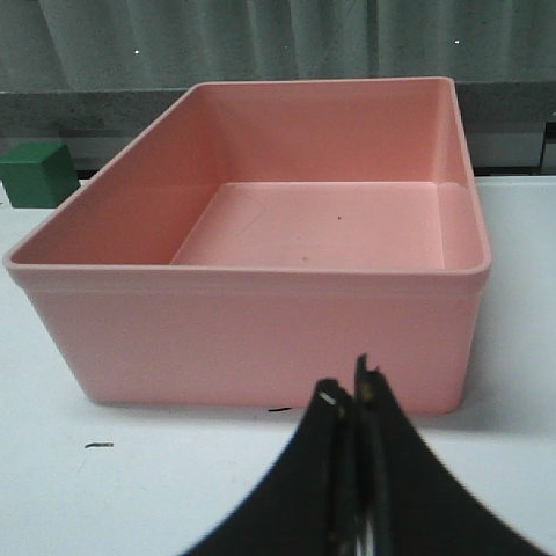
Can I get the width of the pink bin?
240 mm.
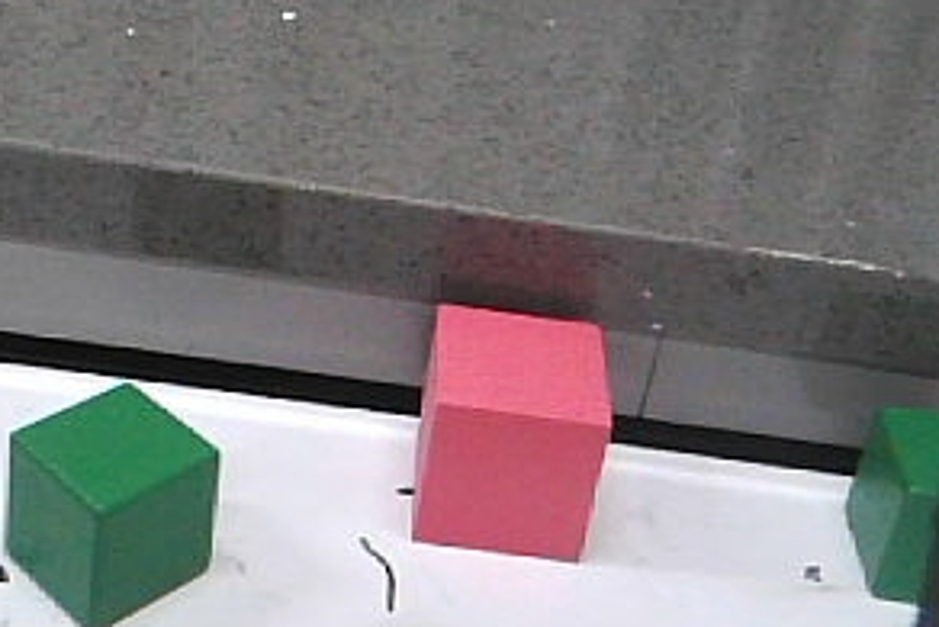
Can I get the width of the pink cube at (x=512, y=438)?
62 mm.
